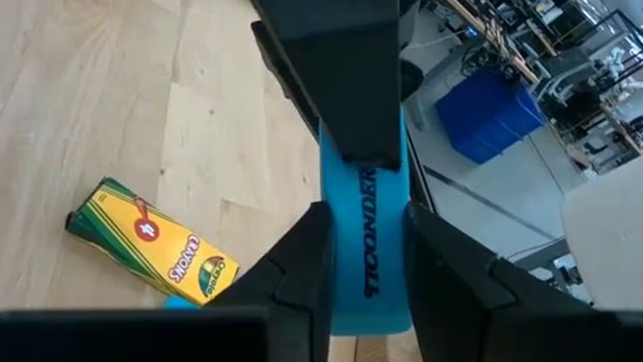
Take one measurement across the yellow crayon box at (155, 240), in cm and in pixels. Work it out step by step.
Physical size: about 3.7 cm
Opposite edges: (134, 273), (170, 218)
Size in pixels = sqrt((170 - 134)^2 + (273 - 218)^2) = 66 px
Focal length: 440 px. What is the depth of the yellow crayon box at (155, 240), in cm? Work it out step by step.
Depth = focal length * physical size / size in pixels = 440 * 3.7 / 66 = 24.7 cm
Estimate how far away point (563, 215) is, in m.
0.246
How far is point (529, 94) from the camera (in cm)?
308.6
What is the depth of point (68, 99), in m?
0.275
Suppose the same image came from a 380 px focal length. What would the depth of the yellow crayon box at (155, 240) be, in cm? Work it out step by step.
Depth = focal length * physical size / size in pixels = 380 * 3.7 / 66 = 21.3 cm
